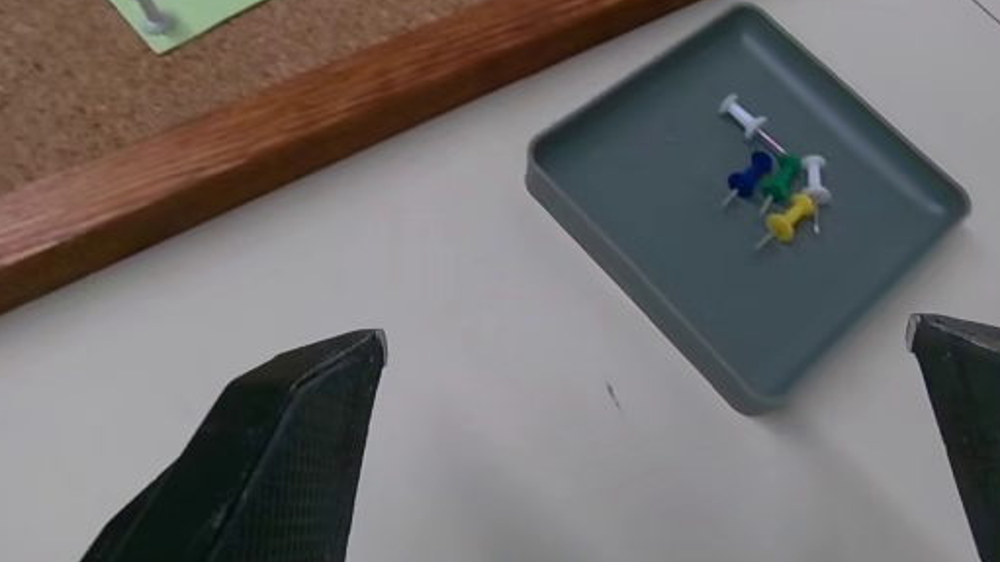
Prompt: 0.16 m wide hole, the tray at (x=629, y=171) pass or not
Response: yes

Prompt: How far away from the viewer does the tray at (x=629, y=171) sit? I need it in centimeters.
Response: Maybe 21.0 cm.

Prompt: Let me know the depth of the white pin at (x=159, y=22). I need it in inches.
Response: Maybe 7.7 in.

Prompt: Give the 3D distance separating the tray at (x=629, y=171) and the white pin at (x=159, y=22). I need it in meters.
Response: roughly 0.128 m

